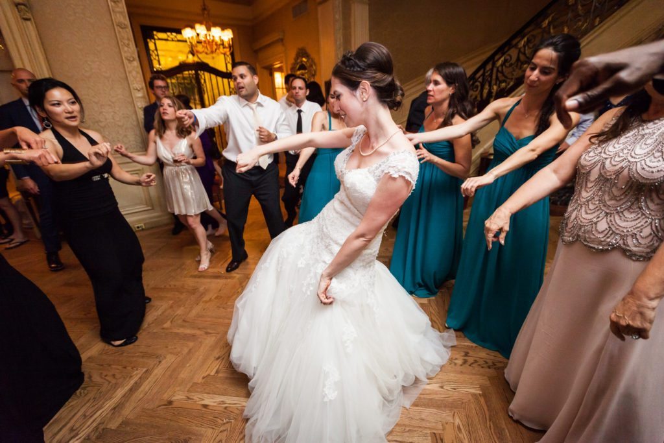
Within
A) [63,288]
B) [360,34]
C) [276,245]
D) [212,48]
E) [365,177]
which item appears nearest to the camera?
[365,177]

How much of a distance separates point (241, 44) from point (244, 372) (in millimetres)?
9230

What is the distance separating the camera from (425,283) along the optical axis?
96.2 inches

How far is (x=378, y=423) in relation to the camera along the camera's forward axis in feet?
4.05

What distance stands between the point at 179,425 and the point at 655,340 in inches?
78.0

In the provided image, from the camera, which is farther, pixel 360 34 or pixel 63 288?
pixel 360 34

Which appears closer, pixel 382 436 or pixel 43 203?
pixel 382 436

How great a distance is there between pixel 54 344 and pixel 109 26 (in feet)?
12.3

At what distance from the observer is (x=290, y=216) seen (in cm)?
335

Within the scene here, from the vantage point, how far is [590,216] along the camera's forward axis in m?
1.00

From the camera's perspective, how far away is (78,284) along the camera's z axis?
2787mm

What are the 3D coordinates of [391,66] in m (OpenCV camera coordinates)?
(0.23, -0.60, 1.09)

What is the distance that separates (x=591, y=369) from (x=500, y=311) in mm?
792

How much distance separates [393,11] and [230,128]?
4.93m

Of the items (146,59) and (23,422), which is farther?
(146,59)

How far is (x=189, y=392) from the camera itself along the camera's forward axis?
5.29ft

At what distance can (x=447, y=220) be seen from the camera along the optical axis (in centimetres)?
229

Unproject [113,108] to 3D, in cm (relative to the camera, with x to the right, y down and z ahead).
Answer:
(-281, -145, 364)

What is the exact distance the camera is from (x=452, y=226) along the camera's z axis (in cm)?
231

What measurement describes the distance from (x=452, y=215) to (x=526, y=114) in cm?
89

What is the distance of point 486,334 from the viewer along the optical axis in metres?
1.89

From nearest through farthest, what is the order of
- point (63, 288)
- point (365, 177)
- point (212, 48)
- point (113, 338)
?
point (365, 177) → point (113, 338) → point (63, 288) → point (212, 48)

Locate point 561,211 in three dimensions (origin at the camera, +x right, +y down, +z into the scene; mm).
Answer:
(3229, -146, 3982)
